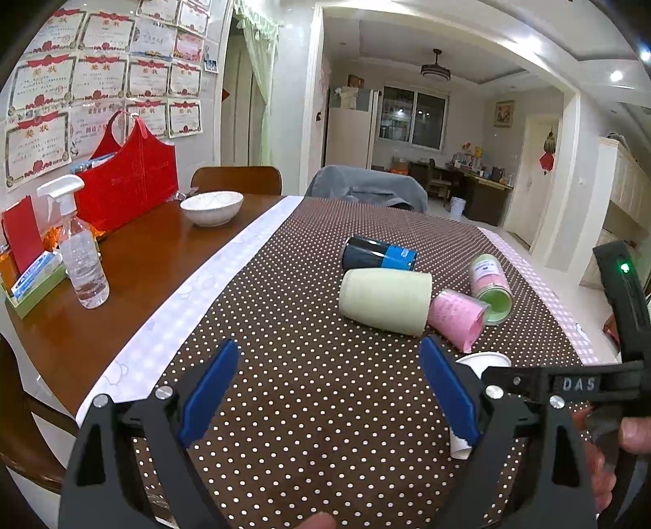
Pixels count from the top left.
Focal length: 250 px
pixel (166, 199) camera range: 75 cm.
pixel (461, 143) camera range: 406 cm.
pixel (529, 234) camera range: 290 cm.
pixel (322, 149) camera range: 342 cm.
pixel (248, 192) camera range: 96 cm.
